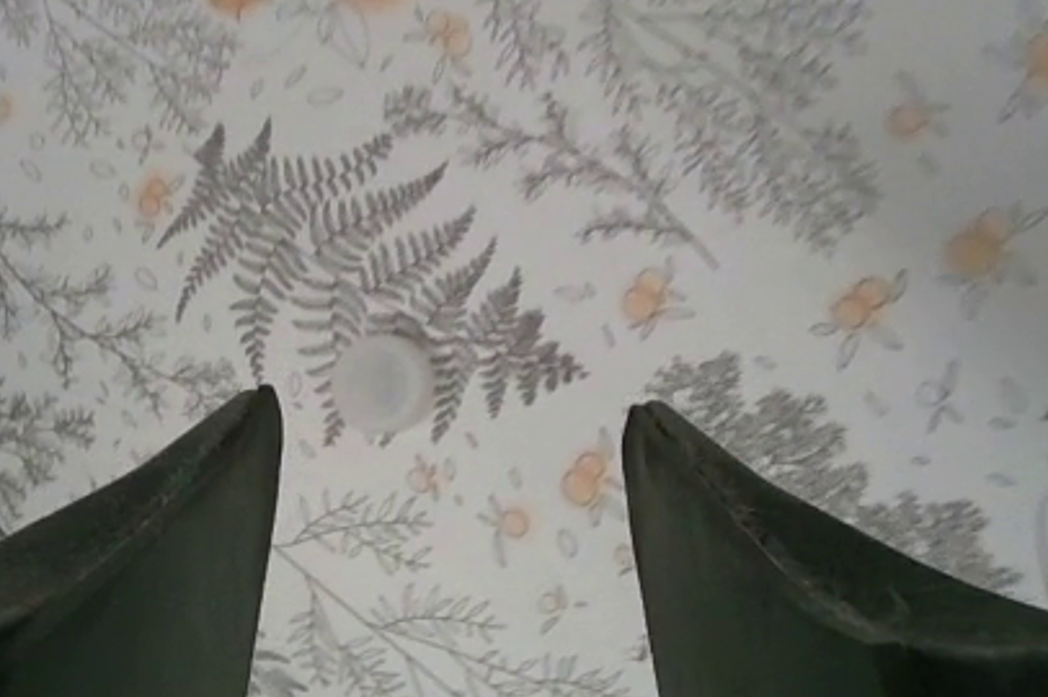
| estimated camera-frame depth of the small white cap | 33.7 centimetres |
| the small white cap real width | 3.5 centimetres |
